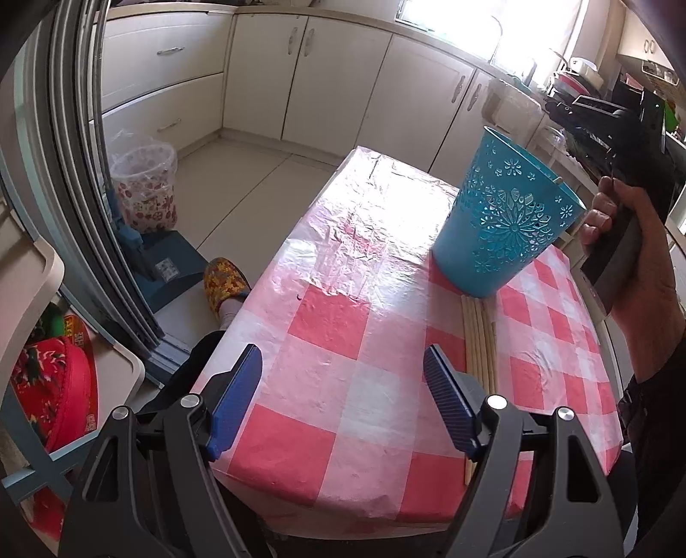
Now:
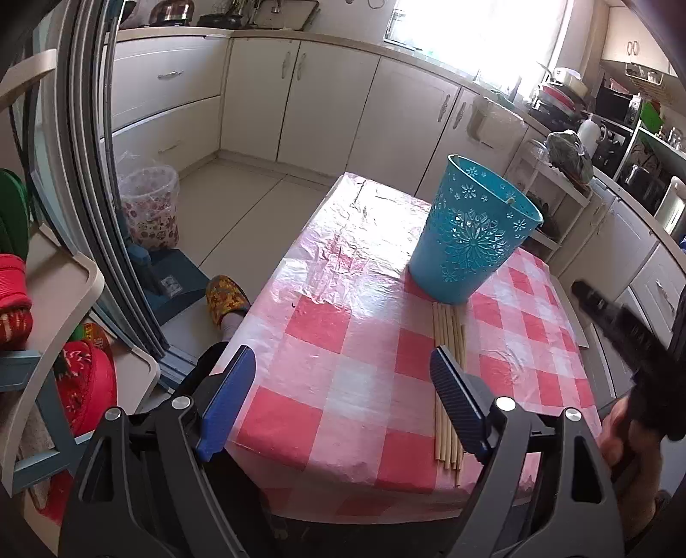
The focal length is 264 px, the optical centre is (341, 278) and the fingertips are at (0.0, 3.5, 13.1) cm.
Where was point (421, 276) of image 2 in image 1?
[448, 264]
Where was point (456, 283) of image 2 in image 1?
[489, 274]
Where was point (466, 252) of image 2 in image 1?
[505, 239]
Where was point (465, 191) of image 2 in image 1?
[509, 167]
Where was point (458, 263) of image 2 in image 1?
[494, 251]
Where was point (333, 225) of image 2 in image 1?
[346, 201]
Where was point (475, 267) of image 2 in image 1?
[512, 257]
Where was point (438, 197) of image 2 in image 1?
[472, 172]
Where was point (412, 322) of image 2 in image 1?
[439, 319]
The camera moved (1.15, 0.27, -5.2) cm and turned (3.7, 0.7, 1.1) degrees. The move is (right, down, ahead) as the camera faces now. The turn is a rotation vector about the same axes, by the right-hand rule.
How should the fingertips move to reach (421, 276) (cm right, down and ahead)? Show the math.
Match in image 1: (448, 264)
Lens distortion: too large to triangulate
Depth ≈ 32.7 cm
Right of the camera ≈ 10.2 cm
Down from the camera ≈ -0.3 cm
Offset = (right, down, depth) − fingertips = (10.2, -0.3, 32.7) − (0.0, 3.5, 13.1) = (10.2, -3.8, 19.6) cm
Is that point where the fingertips would close? no
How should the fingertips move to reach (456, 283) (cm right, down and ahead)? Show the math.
Match in image 1: (489, 274)
Lens distortion: too large to triangulate
Depth ≈ 29.8 cm
Right of the camera ≈ 14.0 cm
Down from the camera ≈ 0.6 cm
Offset = (right, down, depth) − fingertips = (14.0, 0.6, 29.8) − (0.0, 3.5, 13.1) = (14.0, -2.9, 16.7) cm
Is that point where the fingertips would close? no
